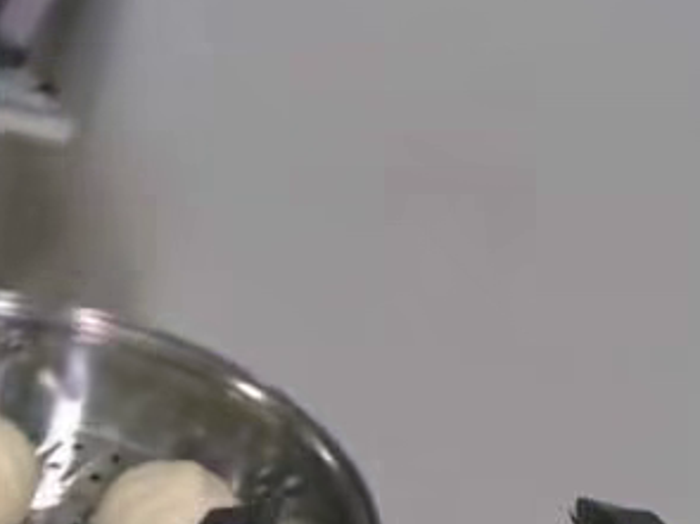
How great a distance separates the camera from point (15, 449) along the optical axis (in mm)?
371

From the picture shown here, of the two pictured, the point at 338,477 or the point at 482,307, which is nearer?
the point at 338,477

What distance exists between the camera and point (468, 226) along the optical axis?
57.7 centimetres

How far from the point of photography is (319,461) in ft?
1.28

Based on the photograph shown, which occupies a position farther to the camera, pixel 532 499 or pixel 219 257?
pixel 219 257

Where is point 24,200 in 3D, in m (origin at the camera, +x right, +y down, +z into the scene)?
(-0.539, -0.100, 1.336)

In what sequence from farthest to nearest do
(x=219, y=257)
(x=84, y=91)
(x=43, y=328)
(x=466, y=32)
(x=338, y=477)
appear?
(x=84, y=91)
(x=219, y=257)
(x=466, y=32)
(x=43, y=328)
(x=338, y=477)

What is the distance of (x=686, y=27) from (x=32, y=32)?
87.4 centimetres

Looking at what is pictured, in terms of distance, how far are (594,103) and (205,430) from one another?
0.32 metres

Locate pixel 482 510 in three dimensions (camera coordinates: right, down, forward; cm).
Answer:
(9.3, 17.5, 52.8)

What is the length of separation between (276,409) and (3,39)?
0.85 meters

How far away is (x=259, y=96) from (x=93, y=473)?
1.604 feet

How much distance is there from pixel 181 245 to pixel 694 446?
63.3 cm

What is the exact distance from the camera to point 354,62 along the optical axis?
71.4 cm

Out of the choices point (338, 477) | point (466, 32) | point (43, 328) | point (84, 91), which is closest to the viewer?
point (338, 477)

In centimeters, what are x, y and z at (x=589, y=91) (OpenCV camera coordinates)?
(15.8, -11.1, 51.3)

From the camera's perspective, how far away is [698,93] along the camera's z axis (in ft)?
1.49

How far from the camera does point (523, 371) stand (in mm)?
519

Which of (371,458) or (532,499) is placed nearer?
(532,499)

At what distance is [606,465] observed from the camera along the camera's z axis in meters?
0.46

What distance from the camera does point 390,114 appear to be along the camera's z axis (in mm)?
665

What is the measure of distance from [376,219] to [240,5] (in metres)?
0.36

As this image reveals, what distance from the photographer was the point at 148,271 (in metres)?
0.96
